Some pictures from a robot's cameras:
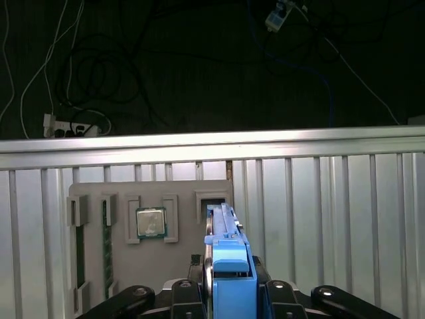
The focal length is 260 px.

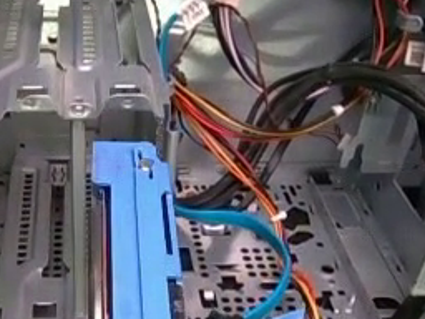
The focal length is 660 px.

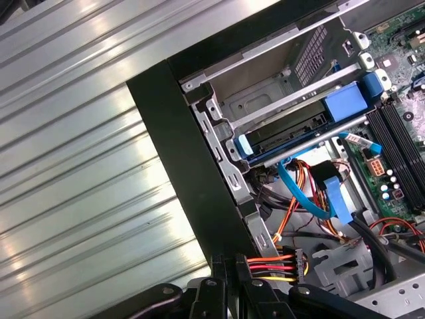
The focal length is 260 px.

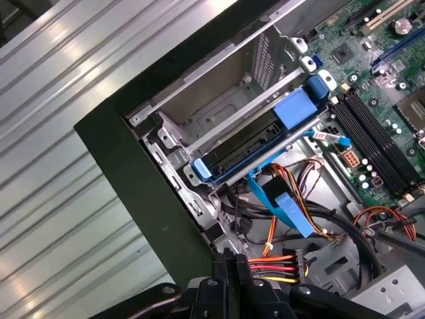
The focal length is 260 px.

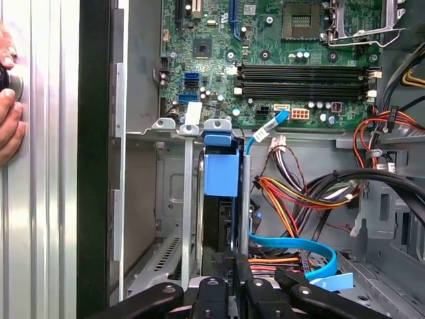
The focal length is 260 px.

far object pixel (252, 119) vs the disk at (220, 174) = pixel (252, 119)
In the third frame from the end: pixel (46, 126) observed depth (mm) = 404
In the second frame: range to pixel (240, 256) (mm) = 391
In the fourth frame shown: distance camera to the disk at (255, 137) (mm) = 205
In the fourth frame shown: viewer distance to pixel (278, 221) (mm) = 348
